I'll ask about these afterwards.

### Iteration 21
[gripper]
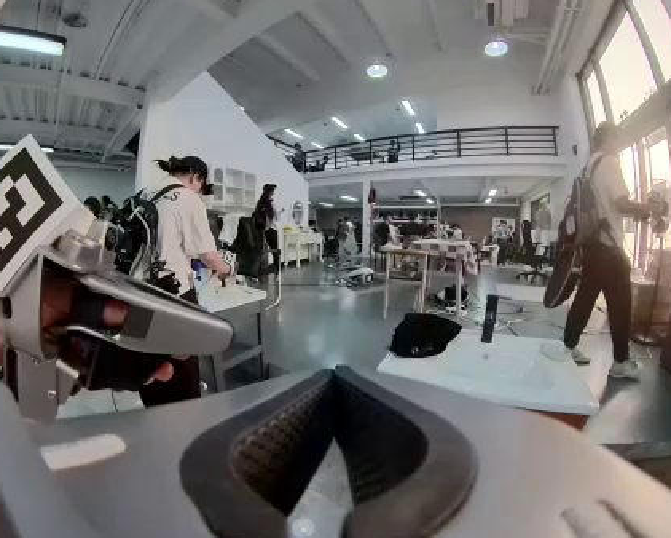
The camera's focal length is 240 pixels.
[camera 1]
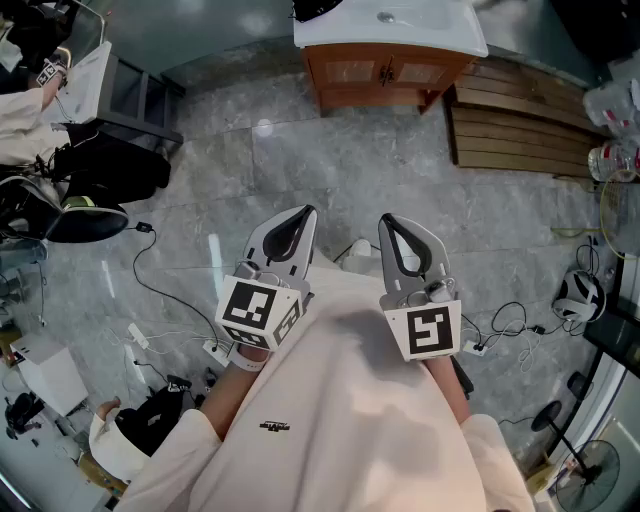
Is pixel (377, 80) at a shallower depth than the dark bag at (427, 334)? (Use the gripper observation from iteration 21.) no

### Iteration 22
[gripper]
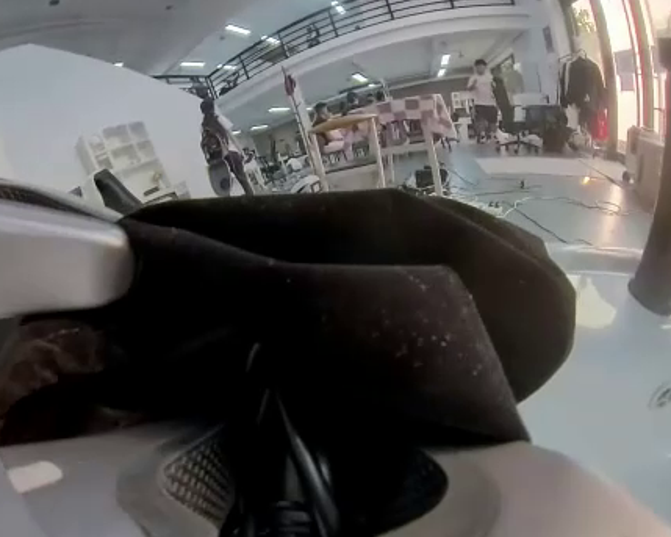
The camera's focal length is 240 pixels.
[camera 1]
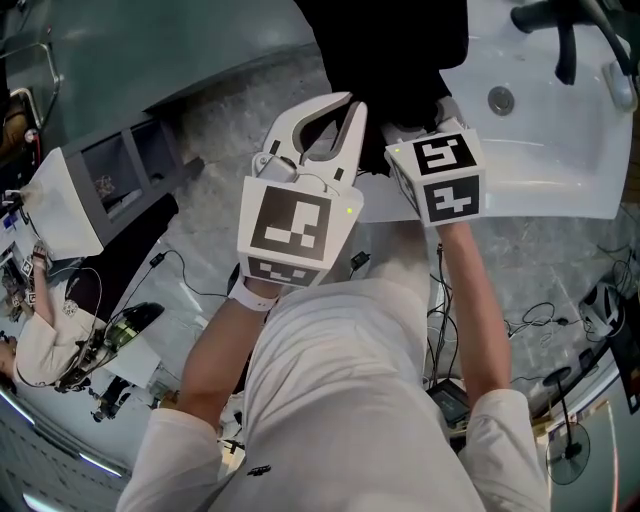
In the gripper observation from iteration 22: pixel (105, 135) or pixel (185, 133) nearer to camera pixel (105, 135)
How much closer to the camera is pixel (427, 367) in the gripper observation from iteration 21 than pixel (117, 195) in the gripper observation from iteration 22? 0.48 metres

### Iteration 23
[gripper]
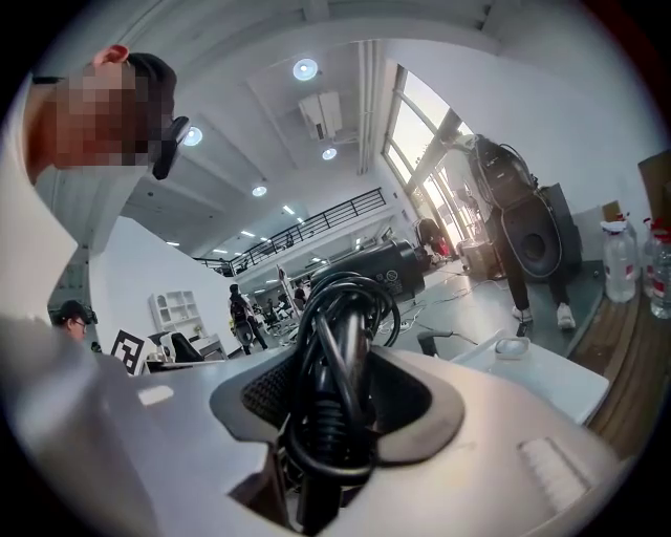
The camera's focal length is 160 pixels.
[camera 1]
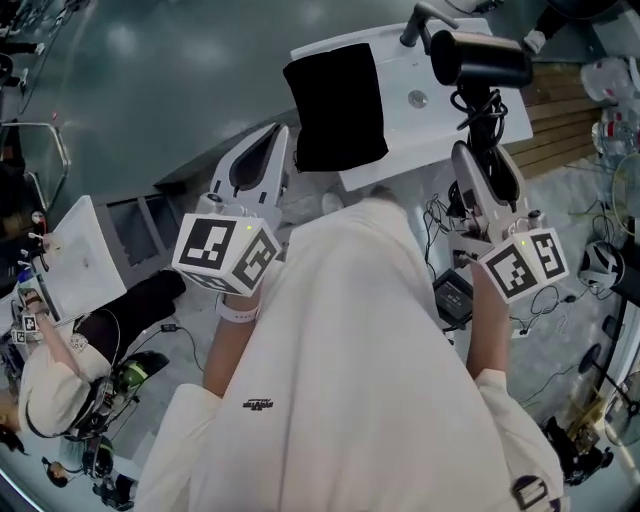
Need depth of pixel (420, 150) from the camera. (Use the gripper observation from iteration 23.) ~3.18 metres
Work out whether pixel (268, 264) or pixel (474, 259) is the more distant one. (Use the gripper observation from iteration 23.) pixel (268, 264)
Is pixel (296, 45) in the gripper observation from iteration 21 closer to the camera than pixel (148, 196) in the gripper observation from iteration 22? no
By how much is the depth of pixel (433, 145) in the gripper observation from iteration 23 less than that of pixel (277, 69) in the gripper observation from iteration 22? 1.94 metres
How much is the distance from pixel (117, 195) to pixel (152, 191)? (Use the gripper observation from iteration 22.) ~2.06 metres
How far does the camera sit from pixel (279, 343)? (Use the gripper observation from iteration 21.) ~1.87 metres
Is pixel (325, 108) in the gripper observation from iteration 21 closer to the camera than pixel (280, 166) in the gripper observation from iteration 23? no
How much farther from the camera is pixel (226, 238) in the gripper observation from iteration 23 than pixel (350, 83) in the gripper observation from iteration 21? 0.95 metres
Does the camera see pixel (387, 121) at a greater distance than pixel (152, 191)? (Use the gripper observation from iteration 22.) no
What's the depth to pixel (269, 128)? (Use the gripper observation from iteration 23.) ~3.86 metres
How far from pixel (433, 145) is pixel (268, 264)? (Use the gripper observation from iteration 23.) ~6.72 metres
